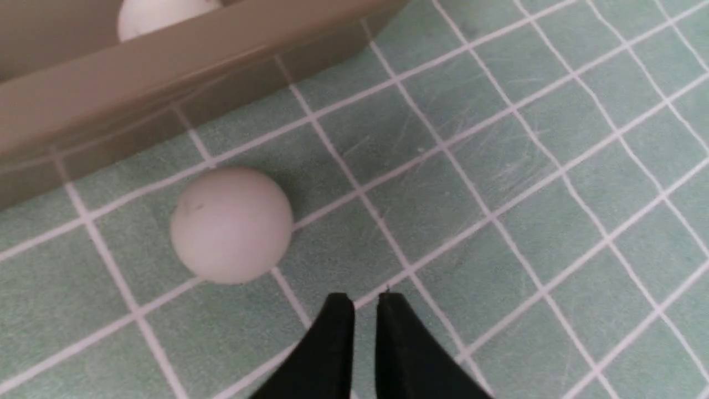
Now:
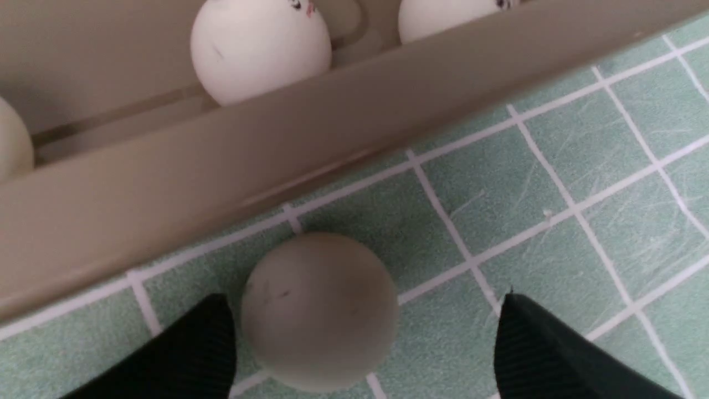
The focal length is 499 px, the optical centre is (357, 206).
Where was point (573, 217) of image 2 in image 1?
[441, 152]
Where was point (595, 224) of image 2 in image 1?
[459, 156]
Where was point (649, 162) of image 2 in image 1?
[506, 105]
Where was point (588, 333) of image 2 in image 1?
[454, 238]
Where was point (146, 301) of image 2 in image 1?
[97, 234]
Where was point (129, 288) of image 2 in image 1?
[83, 225]
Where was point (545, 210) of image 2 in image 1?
[419, 148]
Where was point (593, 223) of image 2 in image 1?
[458, 155]
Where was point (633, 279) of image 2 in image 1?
[492, 195]
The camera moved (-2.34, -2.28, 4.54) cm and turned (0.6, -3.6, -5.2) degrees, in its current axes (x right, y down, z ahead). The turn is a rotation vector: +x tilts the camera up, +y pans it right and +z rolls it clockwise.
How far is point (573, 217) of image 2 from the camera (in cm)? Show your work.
In image 1: (441, 152)
Lens distortion: small
Without the rotation = (441, 152) rotated by (-0.6, 3.6, 5.2) degrees = (478, 166)
Disparity in x = 478 - 573 = -95 px
Pixels from centre = 478 - 357 = 121 px
Depth = (focal length * move right - pixels from centre * move ahead) / disparity = (499 * (-2.34) - 121 * 4.54) / (-95) = (-1167.66 - 549.34) / (-95) = -1717 / (-95) = 18.1 cm
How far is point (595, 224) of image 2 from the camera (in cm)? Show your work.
In image 1: (459, 156)
Lens distortion: small
Without the rotation = (459, 156) rotated by (-0.6, 3.6, 5.2) degrees = (496, 172)
Disparity in x = 496 - 595 = -99 px
Pixels from centre = 496 - 357 = 139 px
Depth = (focal length * move right - pixels from centre * move ahead) / disparity = (499 * (-2.34) - 139 * 4.54) / (-99) = (-1167.66 - 631.06) / (-99) = -1798.72 / (-99) = 18.2 cm
